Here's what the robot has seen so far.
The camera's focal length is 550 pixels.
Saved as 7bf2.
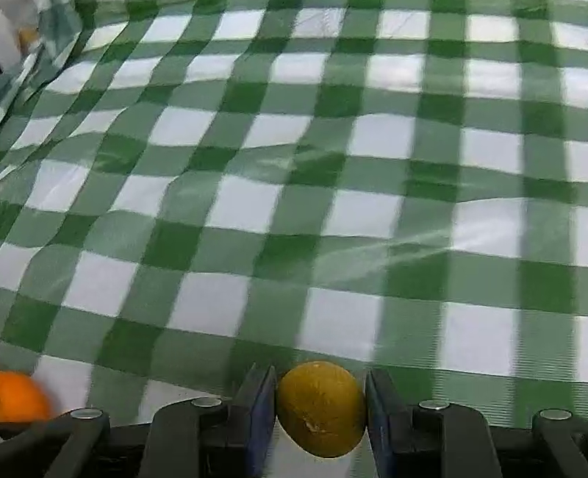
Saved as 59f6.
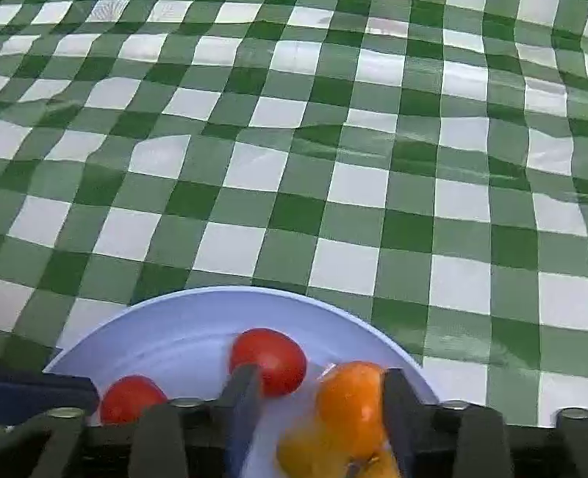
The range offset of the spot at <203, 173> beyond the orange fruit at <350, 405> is 4.6 inches.
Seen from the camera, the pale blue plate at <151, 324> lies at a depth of 9.8 inches.
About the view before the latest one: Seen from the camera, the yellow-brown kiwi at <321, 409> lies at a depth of 5.3 inches.
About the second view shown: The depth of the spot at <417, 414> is 4.1 inches.
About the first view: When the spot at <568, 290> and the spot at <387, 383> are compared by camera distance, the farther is the spot at <568, 290>.
